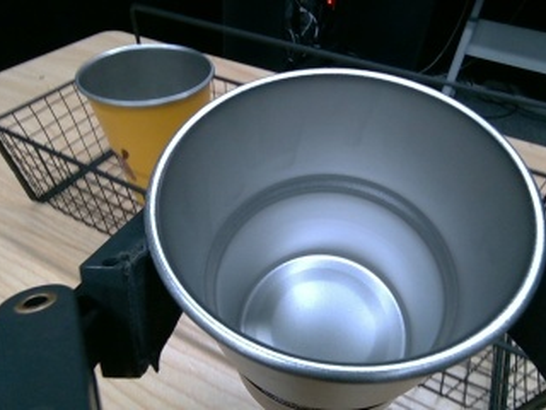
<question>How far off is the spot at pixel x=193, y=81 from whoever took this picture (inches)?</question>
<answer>11.1 in</answer>
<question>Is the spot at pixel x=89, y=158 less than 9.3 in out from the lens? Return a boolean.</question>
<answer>false</answer>
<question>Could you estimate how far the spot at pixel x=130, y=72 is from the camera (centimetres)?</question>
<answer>28.0 cm</answer>
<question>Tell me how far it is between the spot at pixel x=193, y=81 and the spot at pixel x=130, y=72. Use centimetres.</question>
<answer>4.5 cm</answer>
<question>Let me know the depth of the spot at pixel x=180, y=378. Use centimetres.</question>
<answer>21.8 cm</answer>
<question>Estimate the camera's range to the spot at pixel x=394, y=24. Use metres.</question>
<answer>1.528 m</answer>
